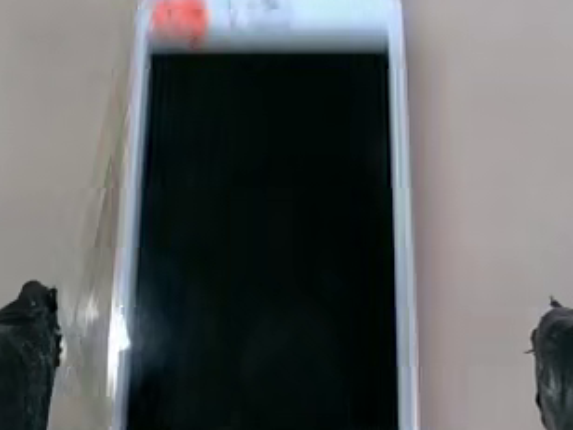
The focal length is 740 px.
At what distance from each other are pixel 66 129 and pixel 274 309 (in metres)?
0.059

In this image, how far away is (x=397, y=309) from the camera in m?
0.142

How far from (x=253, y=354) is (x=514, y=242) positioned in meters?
0.055

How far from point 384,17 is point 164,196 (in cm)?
6.0

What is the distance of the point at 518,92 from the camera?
15.6cm

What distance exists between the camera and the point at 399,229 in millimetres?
147

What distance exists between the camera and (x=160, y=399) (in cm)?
13.2

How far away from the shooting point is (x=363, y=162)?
5.95 inches

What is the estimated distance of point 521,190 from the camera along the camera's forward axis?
0.491ft

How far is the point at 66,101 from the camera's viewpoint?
15.6 centimetres

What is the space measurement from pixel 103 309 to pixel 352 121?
6.3cm

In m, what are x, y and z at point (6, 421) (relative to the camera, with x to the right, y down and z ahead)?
(-0.030, 0.022, 0.075)

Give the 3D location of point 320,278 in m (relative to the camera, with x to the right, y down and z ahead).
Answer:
(0.006, 0.012, 0.142)

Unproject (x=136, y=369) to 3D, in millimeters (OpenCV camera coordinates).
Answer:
(-28, 29, 134)

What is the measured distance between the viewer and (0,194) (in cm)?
14.9

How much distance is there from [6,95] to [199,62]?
4.2 cm

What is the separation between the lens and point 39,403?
87 mm

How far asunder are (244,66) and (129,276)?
0.164ft
